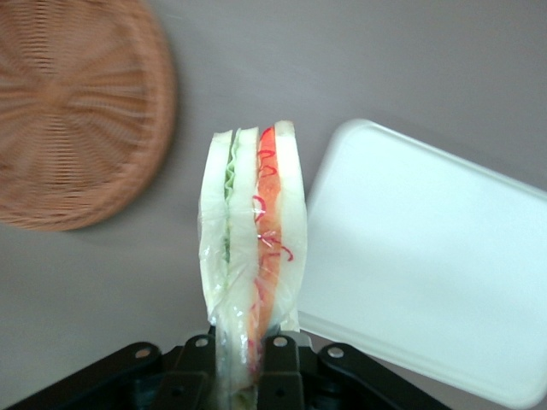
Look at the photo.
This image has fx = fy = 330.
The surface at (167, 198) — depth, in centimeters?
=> It's about 40.5 cm away.
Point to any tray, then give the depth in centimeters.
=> (427, 256), 40.8 cm
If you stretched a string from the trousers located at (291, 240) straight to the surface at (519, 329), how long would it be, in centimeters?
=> I can't spot any trousers.
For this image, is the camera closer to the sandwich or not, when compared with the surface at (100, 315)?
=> Yes.
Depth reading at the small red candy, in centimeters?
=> I can't see the small red candy here.
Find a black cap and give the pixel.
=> I can't find the black cap in this picture.
